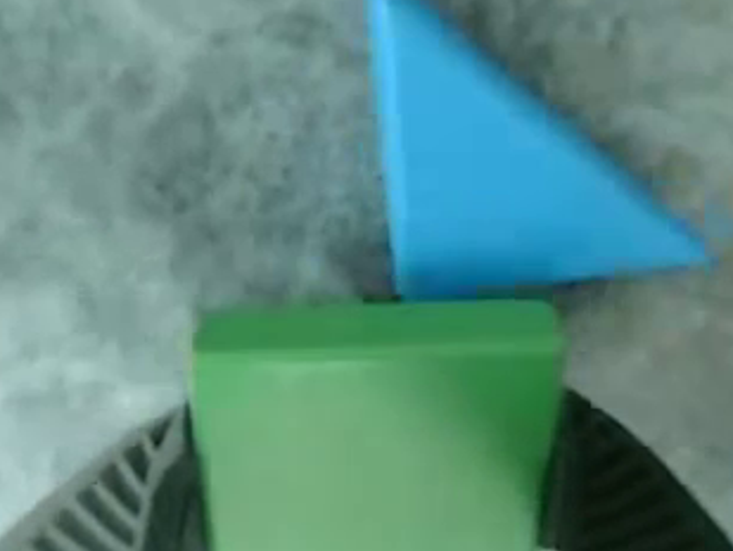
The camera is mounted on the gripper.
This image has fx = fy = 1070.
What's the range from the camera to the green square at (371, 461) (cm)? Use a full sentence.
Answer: The z-distance from the camera to the green square at (371, 461) is 11.5 centimetres.
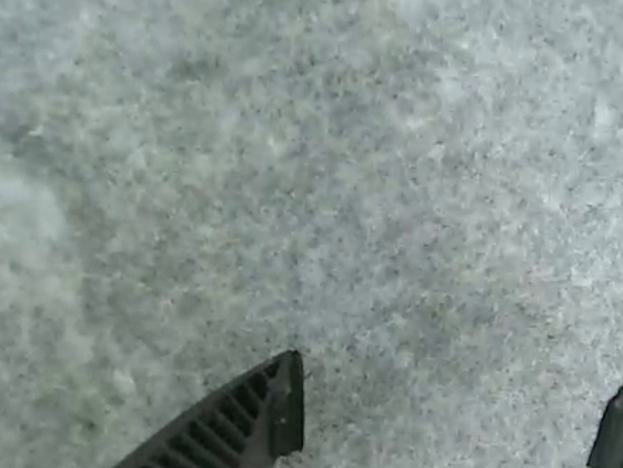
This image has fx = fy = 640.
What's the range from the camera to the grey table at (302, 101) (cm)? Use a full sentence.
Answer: The z-distance from the camera to the grey table at (302, 101) is 14.8 centimetres.
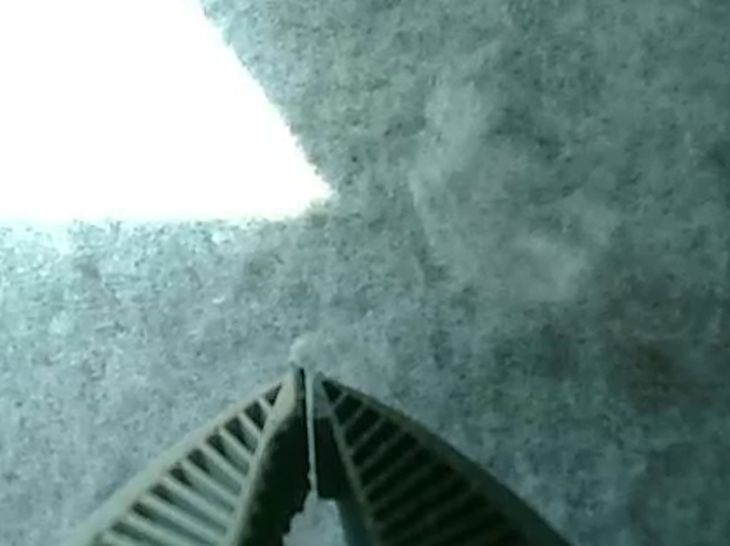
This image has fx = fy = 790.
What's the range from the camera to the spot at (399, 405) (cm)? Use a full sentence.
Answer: The z-distance from the camera to the spot at (399, 405) is 14.5 centimetres.
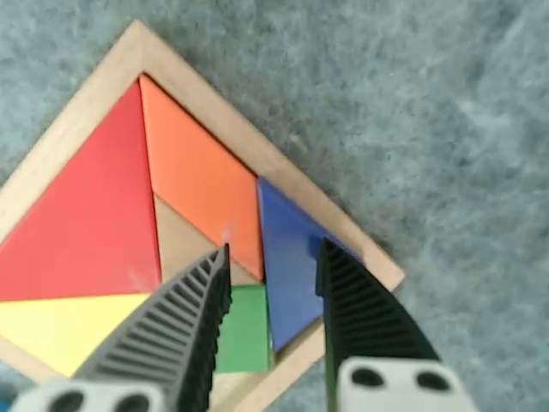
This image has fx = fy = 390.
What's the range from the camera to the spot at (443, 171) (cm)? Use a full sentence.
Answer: The z-distance from the camera to the spot at (443, 171) is 13.8 centimetres.
